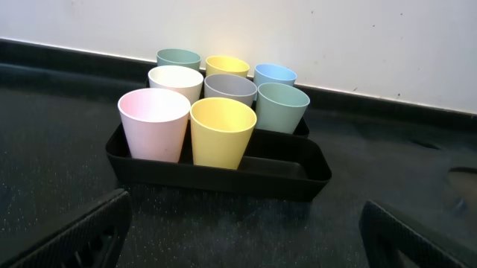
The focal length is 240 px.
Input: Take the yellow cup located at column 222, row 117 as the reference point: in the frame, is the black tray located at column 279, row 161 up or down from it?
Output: down
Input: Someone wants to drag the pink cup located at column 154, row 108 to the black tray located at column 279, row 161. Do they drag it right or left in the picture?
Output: right
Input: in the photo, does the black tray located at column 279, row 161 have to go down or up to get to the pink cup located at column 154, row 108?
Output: up
